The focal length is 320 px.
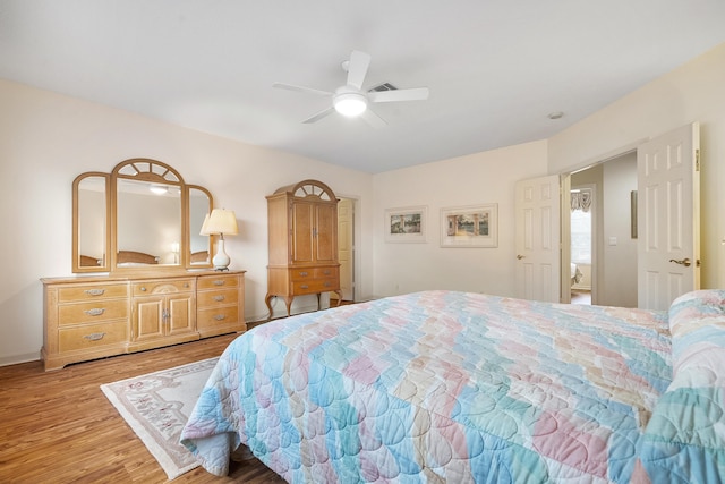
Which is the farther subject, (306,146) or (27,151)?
(306,146)

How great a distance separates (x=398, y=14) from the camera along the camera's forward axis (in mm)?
1956

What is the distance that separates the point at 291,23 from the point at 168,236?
271cm

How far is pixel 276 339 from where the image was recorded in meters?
1.35

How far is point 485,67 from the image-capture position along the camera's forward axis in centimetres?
254

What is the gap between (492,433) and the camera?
2.42 ft

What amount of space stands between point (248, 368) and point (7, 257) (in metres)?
2.96

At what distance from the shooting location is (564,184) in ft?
13.5

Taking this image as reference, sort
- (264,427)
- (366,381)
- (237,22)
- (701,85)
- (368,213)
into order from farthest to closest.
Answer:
(368,213) > (701,85) > (237,22) > (264,427) > (366,381)

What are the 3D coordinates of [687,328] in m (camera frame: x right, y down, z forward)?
(1.04, 0.28, 1.02)

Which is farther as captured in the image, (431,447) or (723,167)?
(723,167)

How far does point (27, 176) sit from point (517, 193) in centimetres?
535

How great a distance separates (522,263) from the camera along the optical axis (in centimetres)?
435

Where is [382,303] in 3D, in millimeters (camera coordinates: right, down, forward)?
(125, 387, 2020)

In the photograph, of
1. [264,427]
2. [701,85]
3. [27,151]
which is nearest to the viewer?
[264,427]

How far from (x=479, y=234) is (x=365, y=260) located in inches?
85.3

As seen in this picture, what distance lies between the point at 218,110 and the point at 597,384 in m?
3.67

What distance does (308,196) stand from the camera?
4.50m

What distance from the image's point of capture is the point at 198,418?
4.67 feet

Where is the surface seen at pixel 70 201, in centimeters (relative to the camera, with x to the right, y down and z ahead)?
(-279, -39, 305)

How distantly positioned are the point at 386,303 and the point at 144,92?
2911mm

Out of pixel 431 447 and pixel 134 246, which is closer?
pixel 431 447

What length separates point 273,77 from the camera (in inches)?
104
